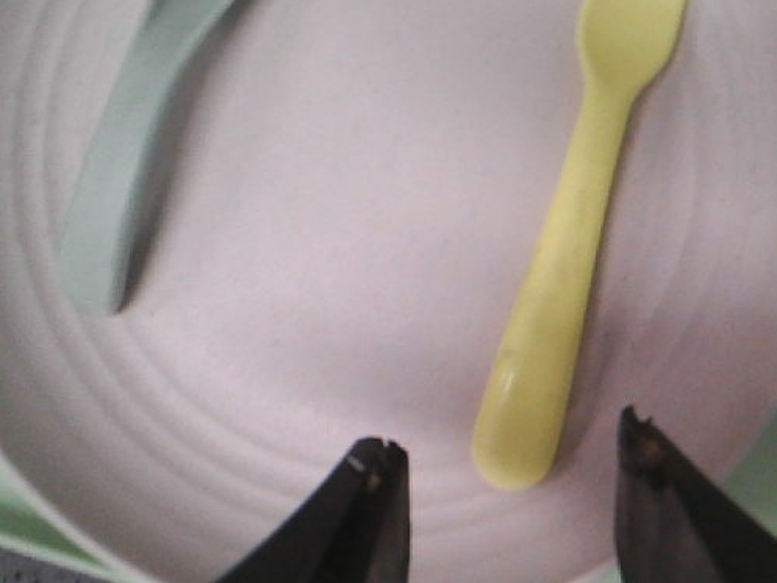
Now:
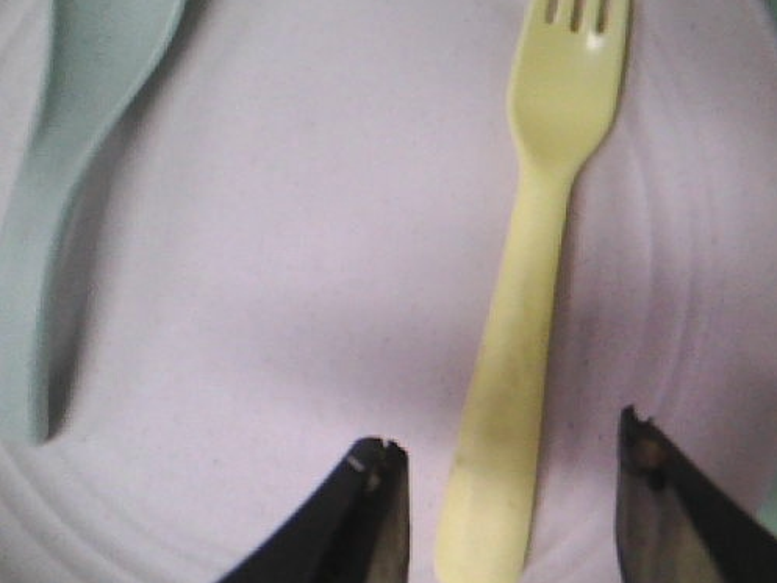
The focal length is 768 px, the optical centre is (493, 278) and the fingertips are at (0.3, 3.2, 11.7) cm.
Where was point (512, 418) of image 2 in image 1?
[558, 314]
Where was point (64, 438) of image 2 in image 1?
[134, 310]
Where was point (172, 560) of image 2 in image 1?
[224, 434]
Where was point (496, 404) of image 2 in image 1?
[545, 300]
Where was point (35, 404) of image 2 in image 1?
[114, 278]
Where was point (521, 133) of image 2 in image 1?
[588, 54]
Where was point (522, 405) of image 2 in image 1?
[568, 307]
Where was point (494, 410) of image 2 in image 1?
[543, 306]
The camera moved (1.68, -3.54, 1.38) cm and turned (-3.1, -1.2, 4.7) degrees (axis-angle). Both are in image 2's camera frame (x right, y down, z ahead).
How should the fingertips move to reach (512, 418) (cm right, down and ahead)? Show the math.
In image 1: (558, 314)
Lens distortion: small
Corrected for the turn = (558, 314) rotated by (3.1, 1.2, -4.7) degrees = (575, 266)
Shift in y = 266 − 418 = -152 px
Pixels from centre = 266 − 278 = -12 px
Depth = (focal length × move down − pixels from centre × move ahead) ÷ shift = (768 × (-3.54) − (-12) × 1.38) ÷ (-152) = (-2718.72 − (-16.56)) ÷ (-152) = -2702.16 ÷ (-152) = 17.8 cm
Right of the camera = (x − centre x) × depth ÷ focal length = (512 − 493) × 17.8 ÷ 768 = 0.4 cm
Down from the camera = (y − centre y) × depth ÷ focal length = (418 − 278) × 17.8 ÷ 768 = 3.2 cm
Offset = (right, down, depth) − fingertips = (0.4, 3.2, 17.8) − (0.3, 3.2, 11.7) = (0.1, 0.0, 6.1) cm
Would the fingertips close on that exact spot? no
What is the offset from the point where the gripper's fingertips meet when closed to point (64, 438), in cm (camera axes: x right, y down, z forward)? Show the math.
In image 1: (134, 310)
Lens distortion: small
Corrected for the turn = (134, 310) rotated by (3.1, 1.2, -4.7) degrees = (156, 297)
Shift in y = 297 − 438 = -141 px
Pixels from centre = 297 − 278 = 19 px
Depth = (focal length × move down − pixels from centre × move ahead) ÷ shift = (768 × (-3.54) − 19 × 1.38) ÷ (-141) = (-2718.72 − 26.22) ÷ (-141) = -2744.94 ÷ (-141) = 19.5 cm
Right of the camera = (x − centre x) × depth ÷ focal length = (64 − 493) × 19.5 ÷ 768 = -10.9 cm
Down from the camera = (y − centre y) × depth ÷ focal length = (438 − 278) × 19.5 ÷ 768 = 4.1 cm
Offset = (right, down, depth) − fingertips = (-10.9, 4.1, 19.5) − (0.3, 3.2, 11.7) = (-11.2, 0.9, 7.8) cm
Would the fingertips close on that exact spot? no
